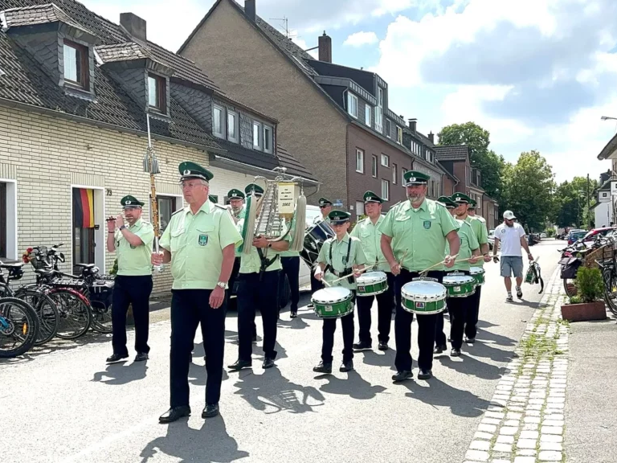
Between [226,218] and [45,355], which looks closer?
[226,218]

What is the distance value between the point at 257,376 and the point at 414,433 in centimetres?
259

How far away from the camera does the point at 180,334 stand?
19.4 feet

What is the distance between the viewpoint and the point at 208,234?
19.4 feet

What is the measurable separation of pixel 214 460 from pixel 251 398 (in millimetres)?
1835

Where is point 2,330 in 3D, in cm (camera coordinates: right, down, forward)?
(-380, 123, 892)

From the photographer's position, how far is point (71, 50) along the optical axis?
14.9 m

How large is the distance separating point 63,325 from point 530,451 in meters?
7.30

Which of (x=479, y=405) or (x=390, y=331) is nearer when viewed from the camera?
(x=479, y=405)

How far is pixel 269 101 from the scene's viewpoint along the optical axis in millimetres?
34115

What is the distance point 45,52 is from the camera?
14151mm

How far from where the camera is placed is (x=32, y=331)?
9051 mm

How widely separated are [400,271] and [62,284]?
561 centimetres

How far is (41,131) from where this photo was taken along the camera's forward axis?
13.2 m

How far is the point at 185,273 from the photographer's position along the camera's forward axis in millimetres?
5901

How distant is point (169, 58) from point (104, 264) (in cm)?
953

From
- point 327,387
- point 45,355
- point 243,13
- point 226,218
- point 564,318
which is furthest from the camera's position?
point 243,13

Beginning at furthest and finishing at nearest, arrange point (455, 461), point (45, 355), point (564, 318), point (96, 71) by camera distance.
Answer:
point (96, 71), point (564, 318), point (45, 355), point (455, 461)

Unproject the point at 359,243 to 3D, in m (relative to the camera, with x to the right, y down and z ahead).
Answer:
(0.58, 0.13, 8.18)

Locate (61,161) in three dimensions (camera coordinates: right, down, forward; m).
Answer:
(-4.73, -1.33, 13.75)

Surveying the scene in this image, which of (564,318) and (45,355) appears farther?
(564,318)

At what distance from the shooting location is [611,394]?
6363 mm

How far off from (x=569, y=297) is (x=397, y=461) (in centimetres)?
1022
